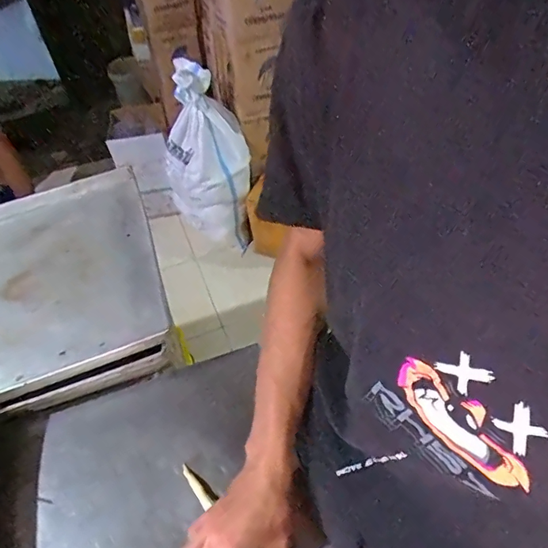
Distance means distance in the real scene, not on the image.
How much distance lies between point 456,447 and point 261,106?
1.66m

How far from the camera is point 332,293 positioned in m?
0.29

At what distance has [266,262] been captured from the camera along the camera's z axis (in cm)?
200.4

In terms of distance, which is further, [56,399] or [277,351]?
[56,399]

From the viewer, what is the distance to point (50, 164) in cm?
212.4

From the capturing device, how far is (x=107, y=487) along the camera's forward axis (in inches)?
20.71

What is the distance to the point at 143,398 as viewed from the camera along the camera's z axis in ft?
2.03

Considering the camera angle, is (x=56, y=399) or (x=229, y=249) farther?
(x=229, y=249)

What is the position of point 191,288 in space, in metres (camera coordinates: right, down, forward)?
(-0.364, 0.065, 1.933)

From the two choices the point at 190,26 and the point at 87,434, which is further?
the point at 190,26

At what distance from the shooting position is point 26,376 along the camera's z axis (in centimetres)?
58.7

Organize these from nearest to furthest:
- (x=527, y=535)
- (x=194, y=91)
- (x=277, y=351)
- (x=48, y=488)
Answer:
(x=527, y=535), (x=277, y=351), (x=48, y=488), (x=194, y=91)

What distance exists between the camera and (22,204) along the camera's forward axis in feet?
2.80

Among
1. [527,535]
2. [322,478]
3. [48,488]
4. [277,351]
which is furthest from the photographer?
[48,488]

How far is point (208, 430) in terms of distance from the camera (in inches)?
22.38

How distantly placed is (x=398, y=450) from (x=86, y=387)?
0.45 m

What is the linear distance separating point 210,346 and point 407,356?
157.5 cm

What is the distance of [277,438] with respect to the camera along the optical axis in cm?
43.9

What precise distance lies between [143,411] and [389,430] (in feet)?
1.38

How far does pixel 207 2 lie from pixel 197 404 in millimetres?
1603

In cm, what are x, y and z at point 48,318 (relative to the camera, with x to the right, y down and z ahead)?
(-35.3, 7.0, 68.1)

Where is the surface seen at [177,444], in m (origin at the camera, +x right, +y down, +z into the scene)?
(-0.125, 0.220, 0.563)

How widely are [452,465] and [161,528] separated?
391mm
